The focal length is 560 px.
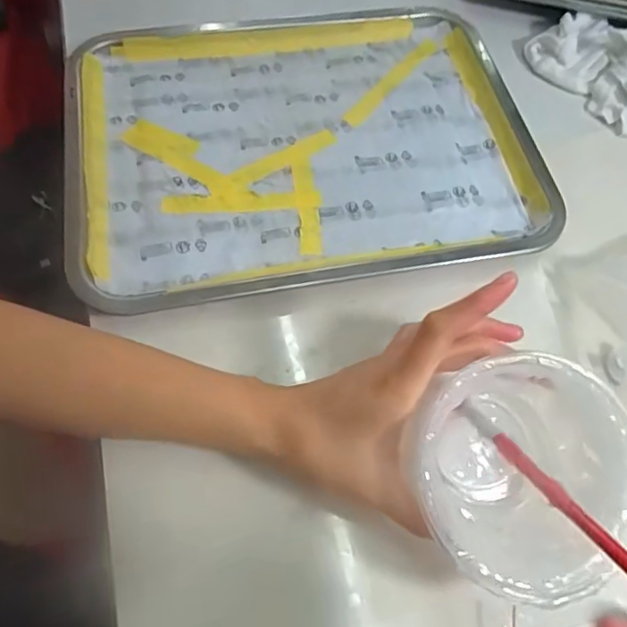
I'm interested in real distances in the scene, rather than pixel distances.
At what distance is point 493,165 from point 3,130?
697 mm

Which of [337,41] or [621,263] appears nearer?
[621,263]

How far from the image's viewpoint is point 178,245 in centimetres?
39.0

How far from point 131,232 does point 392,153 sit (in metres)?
0.21

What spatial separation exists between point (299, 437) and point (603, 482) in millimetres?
162

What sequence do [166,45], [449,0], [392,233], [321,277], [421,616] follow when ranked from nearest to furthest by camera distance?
1. [421,616]
2. [321,277]
3. [392,233]
4. [166,45]
5. [449,0]

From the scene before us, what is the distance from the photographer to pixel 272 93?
1.496 ft

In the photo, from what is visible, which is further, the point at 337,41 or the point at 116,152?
the point at 337,41

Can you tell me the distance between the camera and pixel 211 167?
424 mm

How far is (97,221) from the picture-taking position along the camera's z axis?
388mm

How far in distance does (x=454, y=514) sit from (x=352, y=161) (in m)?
0.26

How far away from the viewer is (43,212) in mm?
697

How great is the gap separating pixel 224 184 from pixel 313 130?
88 mm

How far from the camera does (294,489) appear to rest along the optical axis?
1.102 feet

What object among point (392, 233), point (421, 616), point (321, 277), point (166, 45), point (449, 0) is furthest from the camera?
point (449, 0)

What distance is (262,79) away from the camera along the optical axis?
0.46 meters

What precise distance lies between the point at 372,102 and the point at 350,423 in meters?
0.29

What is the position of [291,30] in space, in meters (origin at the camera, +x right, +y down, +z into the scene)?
(-0.020, -0.249, 0.472)

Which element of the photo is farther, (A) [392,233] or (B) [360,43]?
(B) [360,43]

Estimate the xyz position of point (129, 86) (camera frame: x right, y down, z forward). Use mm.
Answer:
(-153, -190, 449)

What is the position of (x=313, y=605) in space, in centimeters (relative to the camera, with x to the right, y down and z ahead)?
(0.0, 15.7, 32.0)

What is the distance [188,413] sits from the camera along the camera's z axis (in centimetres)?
31.0

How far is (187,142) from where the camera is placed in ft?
1.40
